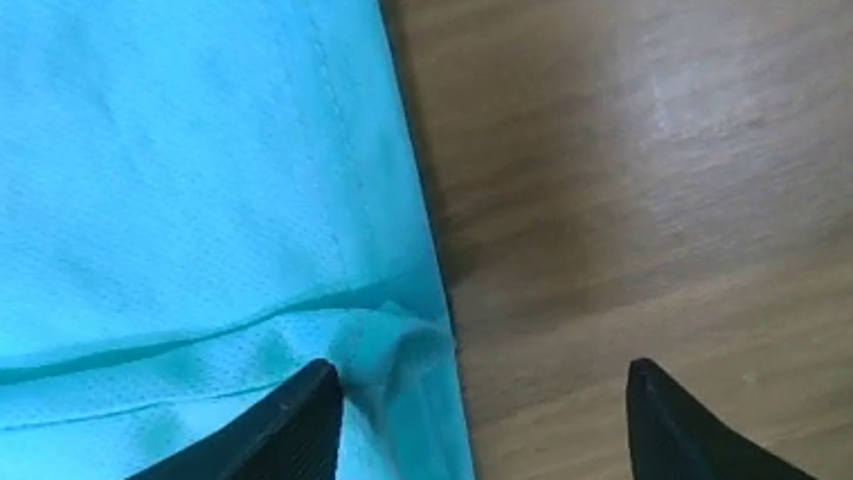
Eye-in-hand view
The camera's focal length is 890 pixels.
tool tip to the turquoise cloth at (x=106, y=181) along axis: 3 centimeters.
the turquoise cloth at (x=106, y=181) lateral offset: 6 centimeters left.
